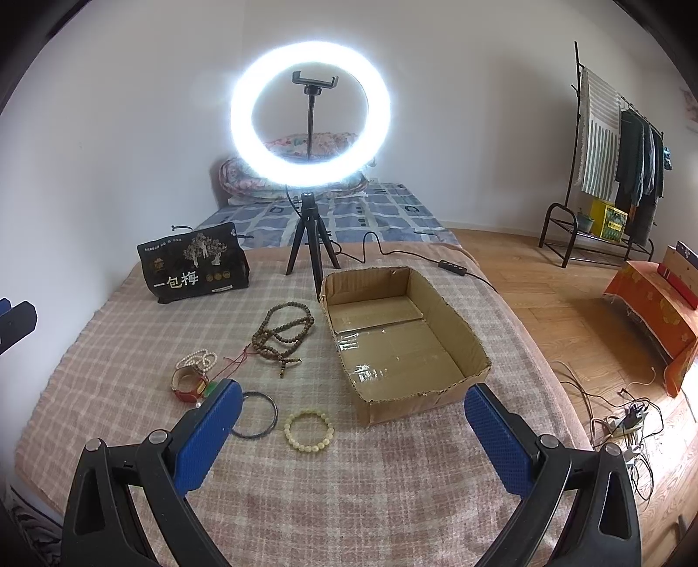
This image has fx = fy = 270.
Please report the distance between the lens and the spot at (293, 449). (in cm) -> 26.6 centimetres or so.
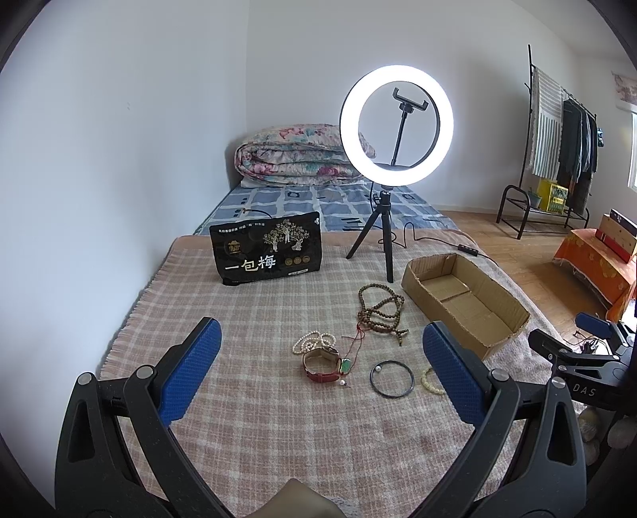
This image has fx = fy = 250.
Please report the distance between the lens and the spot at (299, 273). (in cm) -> 55.8 centimetres or so.
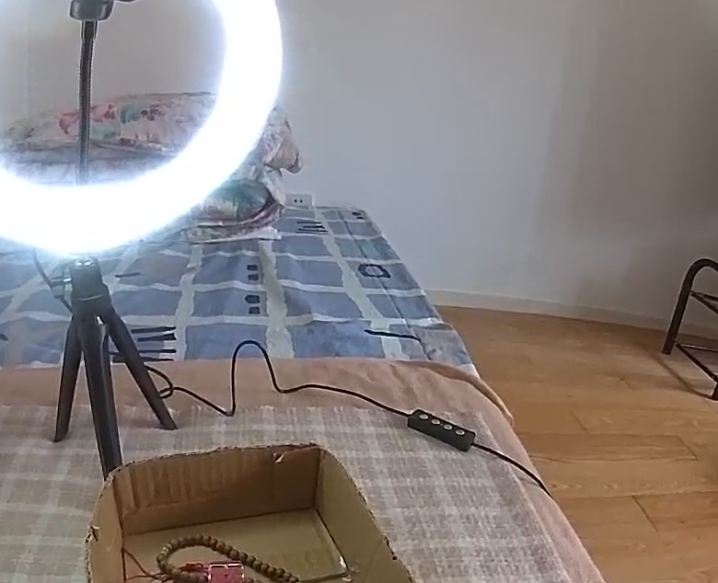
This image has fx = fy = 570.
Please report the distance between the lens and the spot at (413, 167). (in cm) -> 173.2 centimetres or so.
